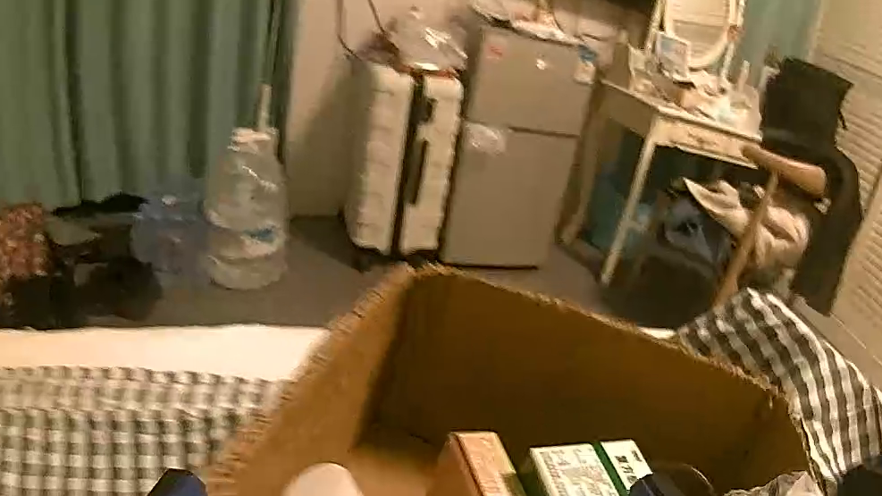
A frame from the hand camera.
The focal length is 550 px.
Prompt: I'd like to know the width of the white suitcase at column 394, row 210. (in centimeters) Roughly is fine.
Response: ~30 cm

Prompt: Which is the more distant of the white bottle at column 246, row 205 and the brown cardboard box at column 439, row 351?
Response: The white bottle

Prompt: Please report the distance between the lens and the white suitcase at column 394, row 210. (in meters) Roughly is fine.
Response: ~1.69 m

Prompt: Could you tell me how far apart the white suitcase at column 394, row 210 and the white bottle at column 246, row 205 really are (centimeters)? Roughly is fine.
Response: ~48 cm

